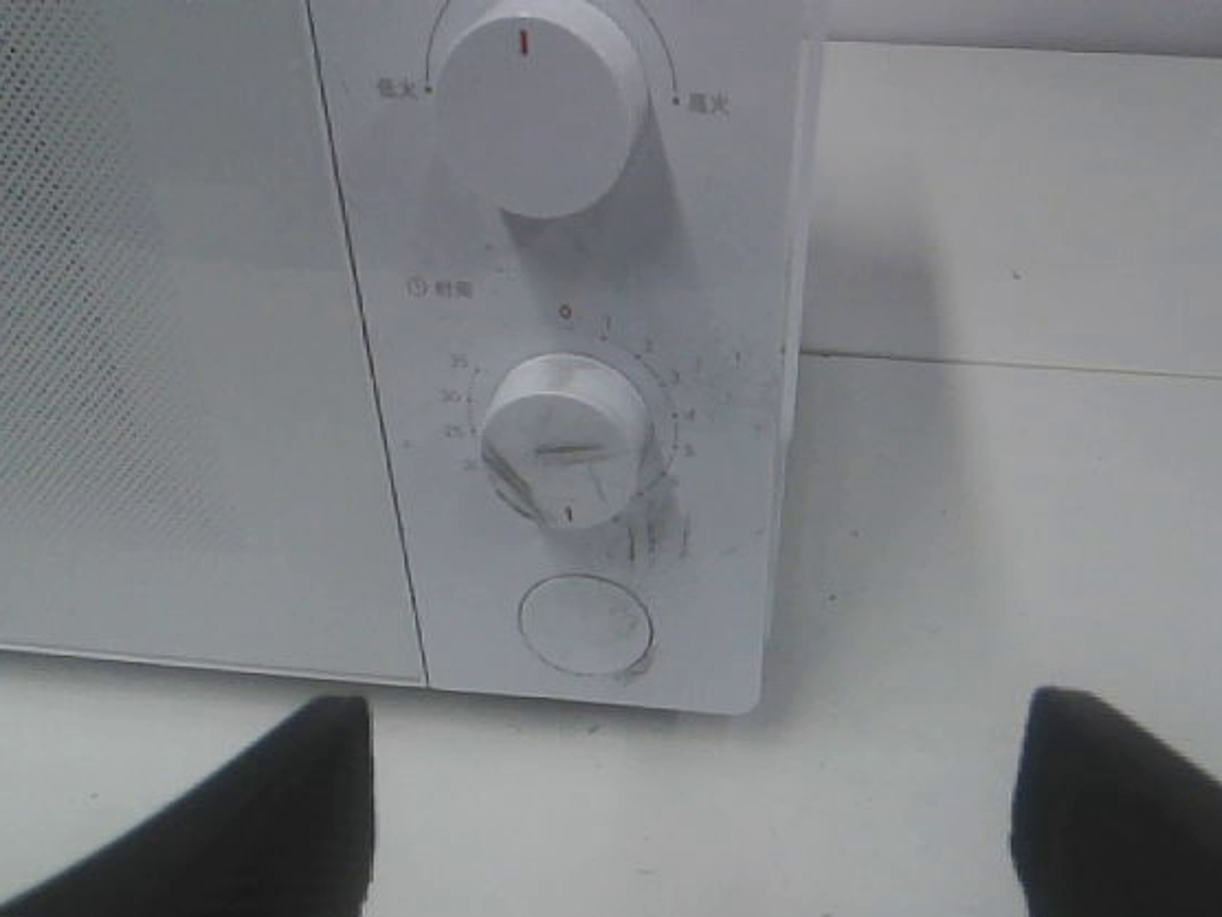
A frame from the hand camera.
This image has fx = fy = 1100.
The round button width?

1.4 in, roughly.

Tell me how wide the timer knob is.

Probably around 1.4 in.

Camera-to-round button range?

11.3 in.

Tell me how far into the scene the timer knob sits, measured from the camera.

It's about 9.2 in away.

